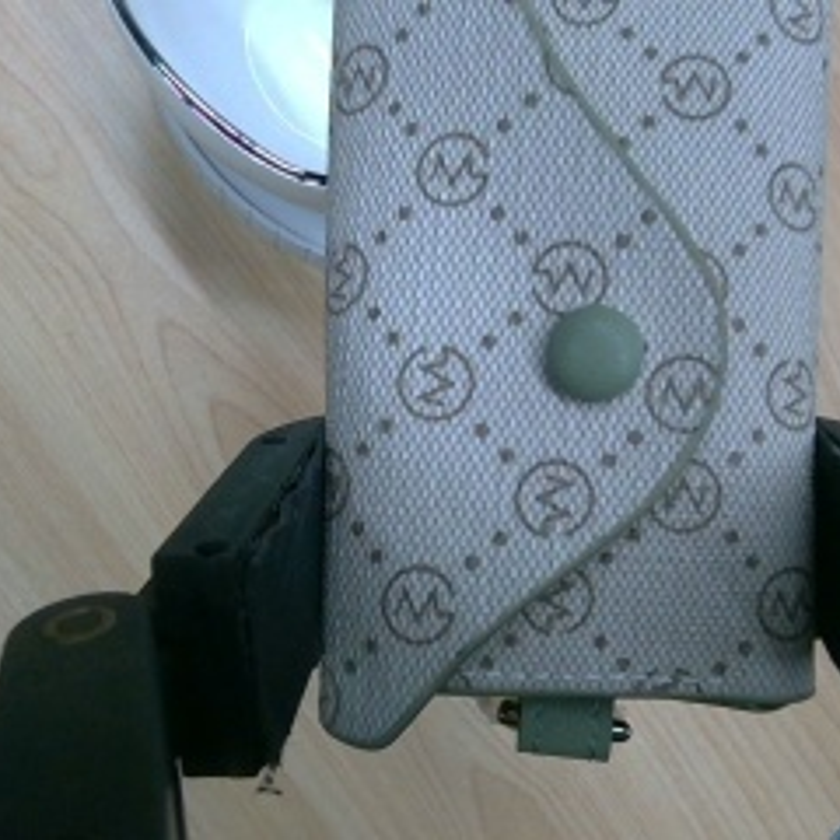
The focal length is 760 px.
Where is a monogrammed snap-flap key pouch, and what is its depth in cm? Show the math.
Position in the image: (572, 351)
Opposite edges: (329, 370), (812, 374)
Size in pixels = sqrt((812 - 329)**2 + (374 - 370)**2) = 483 px
Real size ~ 5.5 cm
Depth = focal length * real size / size in pixels = 760 * 5.5 / 483 = 8.7 cm
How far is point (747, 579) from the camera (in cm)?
8.5
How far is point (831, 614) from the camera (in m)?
0.086
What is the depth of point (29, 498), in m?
0.217
